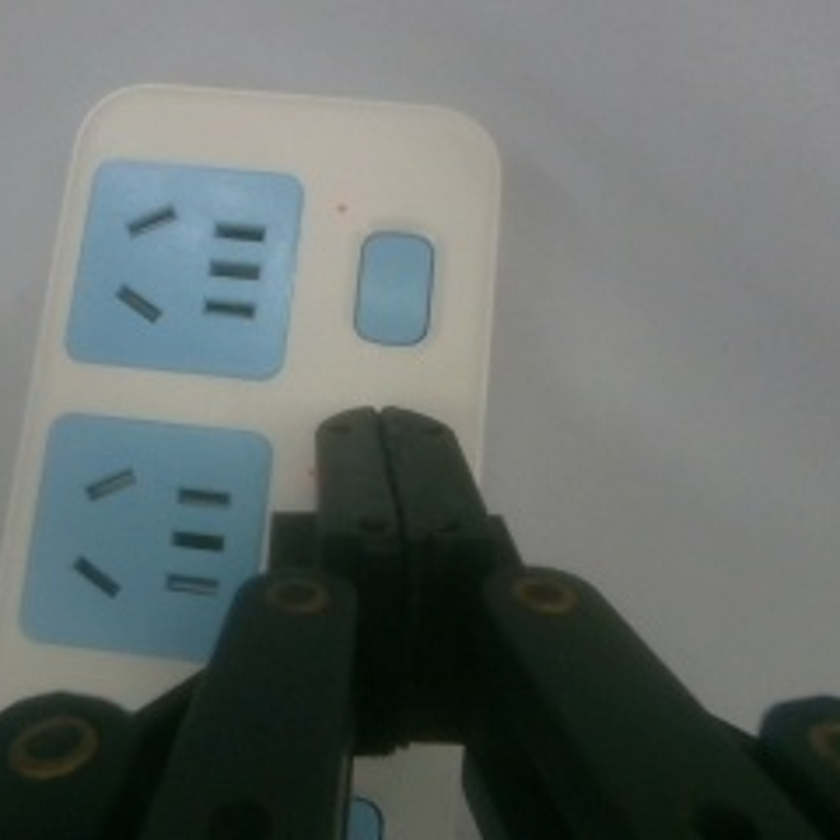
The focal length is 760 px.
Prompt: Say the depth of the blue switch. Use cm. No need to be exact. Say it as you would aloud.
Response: twelve centimetres

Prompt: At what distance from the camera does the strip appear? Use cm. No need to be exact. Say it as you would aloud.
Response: twelve centimetres

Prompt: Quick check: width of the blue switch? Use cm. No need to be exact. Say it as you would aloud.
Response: one centimetre

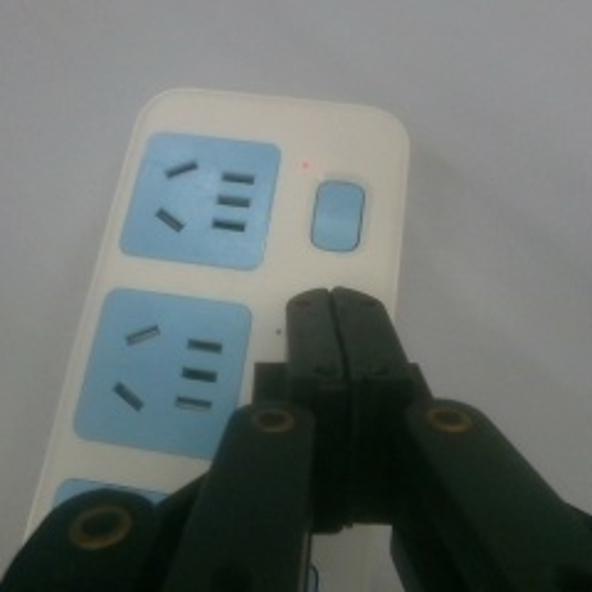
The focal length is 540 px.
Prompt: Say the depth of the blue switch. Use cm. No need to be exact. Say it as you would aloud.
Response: thirteen centimetres

